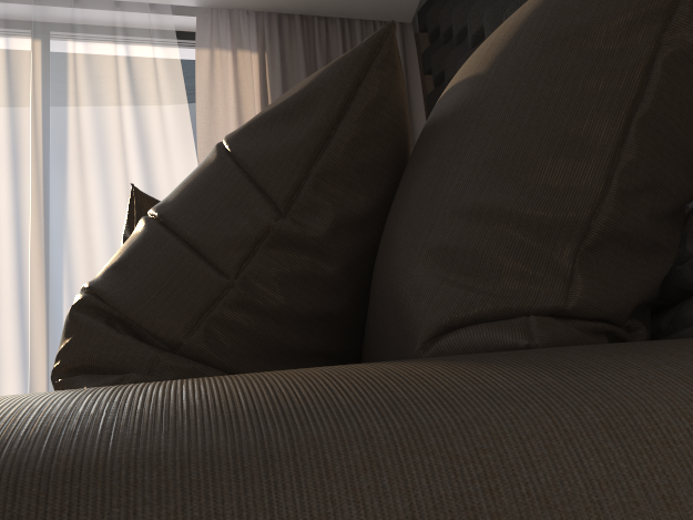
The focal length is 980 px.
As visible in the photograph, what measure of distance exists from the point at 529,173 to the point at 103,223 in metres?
3.14

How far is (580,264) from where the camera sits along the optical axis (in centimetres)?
88

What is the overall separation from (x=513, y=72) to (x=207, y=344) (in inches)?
17.1

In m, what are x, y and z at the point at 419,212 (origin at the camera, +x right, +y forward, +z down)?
(0.07, 0.95, -0.05)

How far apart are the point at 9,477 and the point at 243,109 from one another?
144 inches

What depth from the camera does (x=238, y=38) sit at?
4099 mm

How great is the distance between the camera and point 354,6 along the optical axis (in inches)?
164

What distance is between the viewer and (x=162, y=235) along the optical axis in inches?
44.1

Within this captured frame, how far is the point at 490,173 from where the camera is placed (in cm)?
91

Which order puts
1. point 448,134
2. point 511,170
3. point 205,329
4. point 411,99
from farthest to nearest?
1. point 411,99
2. point 205,329
3. point 448,134
4. point 511,170

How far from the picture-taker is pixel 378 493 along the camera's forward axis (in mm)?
427

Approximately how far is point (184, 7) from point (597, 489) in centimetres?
401

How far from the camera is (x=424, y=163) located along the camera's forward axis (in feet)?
3.27

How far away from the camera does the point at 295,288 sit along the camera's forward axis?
1.09 meters

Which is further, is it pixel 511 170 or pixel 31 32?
pixel 31 32

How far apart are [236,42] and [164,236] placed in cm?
311

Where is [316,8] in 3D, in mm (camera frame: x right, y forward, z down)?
(-127, 4165, -1081)

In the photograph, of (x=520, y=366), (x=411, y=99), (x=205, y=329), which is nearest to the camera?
(x=520, y=366)

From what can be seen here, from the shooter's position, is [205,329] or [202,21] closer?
[205,329]

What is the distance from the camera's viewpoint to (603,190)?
883 millimetres

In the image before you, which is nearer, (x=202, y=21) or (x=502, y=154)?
(x=502, y=154)

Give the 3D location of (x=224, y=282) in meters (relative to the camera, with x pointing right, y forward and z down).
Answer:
(-0.13, 1.07, 0.02)

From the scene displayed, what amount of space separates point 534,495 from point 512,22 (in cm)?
68
